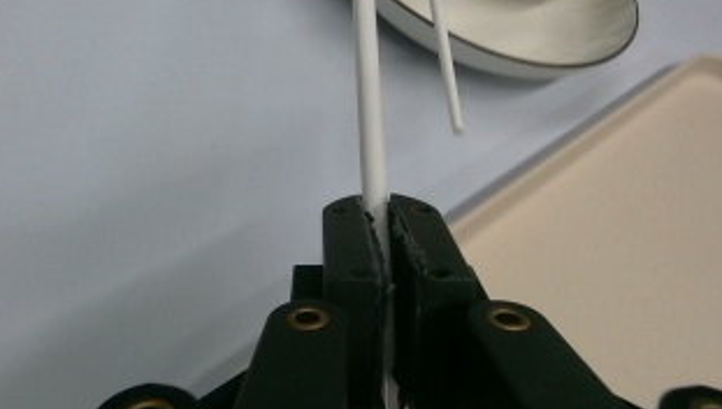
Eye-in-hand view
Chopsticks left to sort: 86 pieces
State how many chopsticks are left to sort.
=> 86 pieces
I want the one farther from the camera, the held chopstick near (370,77) or the plate near (581,31). Tell me briefly.
=> The plate, I'd say.
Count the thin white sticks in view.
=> There are two thin white sticks.
So how far is the held chopstick near (370,77) from the plate near (581,31)? (Unit: inches) Tell me briefly.
=> Straight line: 8.3 inches.
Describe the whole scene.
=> A black gripper with brass-coloured rings at its joints holds a thin white stick over a pale surface. A second white stick extends over the edge of a whitish dish with a dark rim, and a beige tray lies to the right.
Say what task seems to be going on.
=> The gripper seems to be picking up or moving a thin white stick, possibly a chopstick, near a dish.
